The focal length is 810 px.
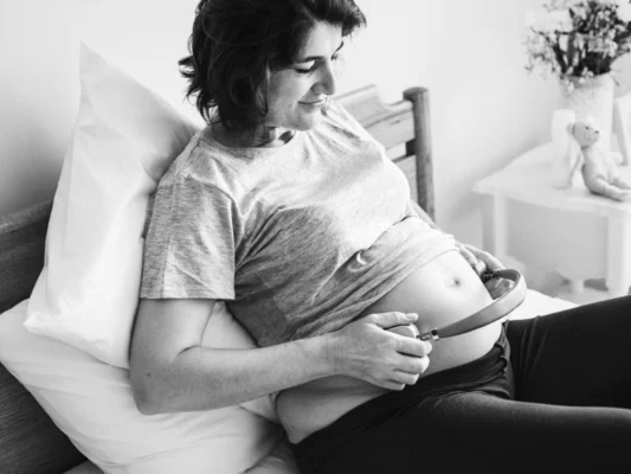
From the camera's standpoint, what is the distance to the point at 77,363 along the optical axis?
1.17 meters

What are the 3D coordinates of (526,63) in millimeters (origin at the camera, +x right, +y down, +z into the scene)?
(657, -541, 2546)

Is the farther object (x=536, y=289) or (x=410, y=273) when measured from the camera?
(x=536, y=289)

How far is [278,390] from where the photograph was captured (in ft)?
3.88

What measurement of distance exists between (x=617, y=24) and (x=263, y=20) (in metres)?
1.24

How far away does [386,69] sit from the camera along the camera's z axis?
206 cm

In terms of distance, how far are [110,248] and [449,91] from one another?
4.53 feet

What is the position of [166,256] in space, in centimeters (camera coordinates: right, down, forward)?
(-21, 3, 113)

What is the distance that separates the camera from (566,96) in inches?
86.6

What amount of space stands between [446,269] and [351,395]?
0.27 m

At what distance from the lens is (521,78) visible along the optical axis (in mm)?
2568

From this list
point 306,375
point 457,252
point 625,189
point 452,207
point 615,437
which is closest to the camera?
point 615,437

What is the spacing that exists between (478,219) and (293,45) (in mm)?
1508

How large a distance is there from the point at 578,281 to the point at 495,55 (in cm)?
72

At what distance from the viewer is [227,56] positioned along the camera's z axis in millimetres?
1187

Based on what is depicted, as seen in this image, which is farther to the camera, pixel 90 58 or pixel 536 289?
pixel 536 289

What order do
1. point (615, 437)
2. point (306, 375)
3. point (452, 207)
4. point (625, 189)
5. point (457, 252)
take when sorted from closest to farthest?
point (615, 437) → point (306, 375) → point (457, 252) → point (625, 189) → point (452, 207)

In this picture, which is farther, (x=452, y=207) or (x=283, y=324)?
(x=452, y=207)

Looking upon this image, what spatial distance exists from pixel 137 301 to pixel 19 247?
0.21 m

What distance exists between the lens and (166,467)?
1.21 m

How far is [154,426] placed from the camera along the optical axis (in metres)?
1.19

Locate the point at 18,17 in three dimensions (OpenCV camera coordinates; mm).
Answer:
(-472, -349, 1291)

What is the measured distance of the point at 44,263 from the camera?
4.08 feet
